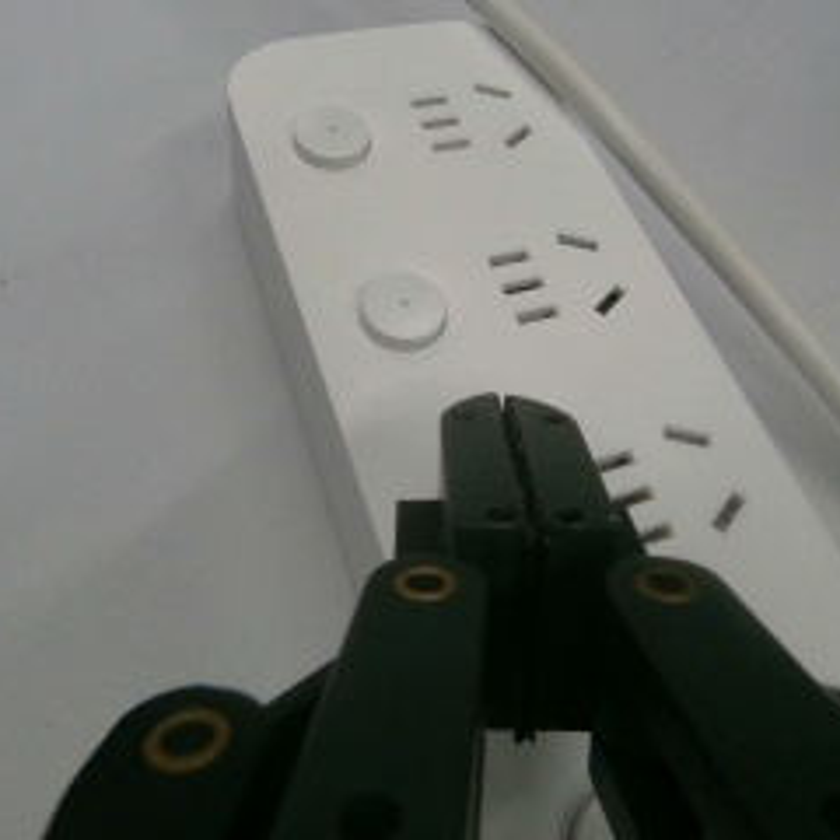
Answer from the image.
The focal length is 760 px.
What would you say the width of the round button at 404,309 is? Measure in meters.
0.014 meters
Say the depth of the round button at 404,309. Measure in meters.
0.125 meters
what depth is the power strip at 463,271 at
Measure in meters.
0.133 meters
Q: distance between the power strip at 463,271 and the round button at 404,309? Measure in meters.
0.015 meters
